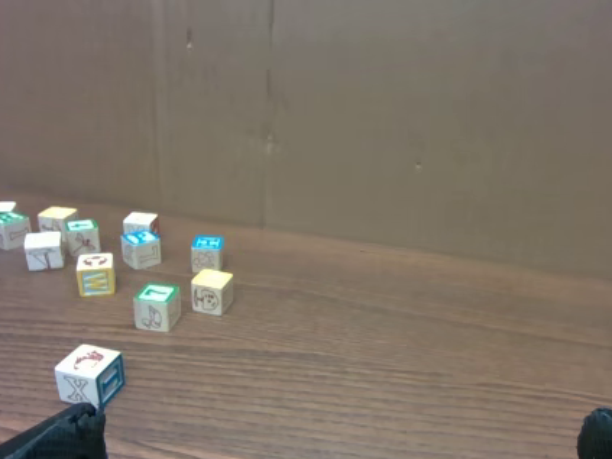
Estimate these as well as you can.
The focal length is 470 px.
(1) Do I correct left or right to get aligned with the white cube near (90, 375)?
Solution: Left
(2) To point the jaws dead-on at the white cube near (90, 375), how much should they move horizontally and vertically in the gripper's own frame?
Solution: 18 centimetres to the left and 13 centimetres down
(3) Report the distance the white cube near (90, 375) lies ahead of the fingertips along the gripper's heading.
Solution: 18 centimetres
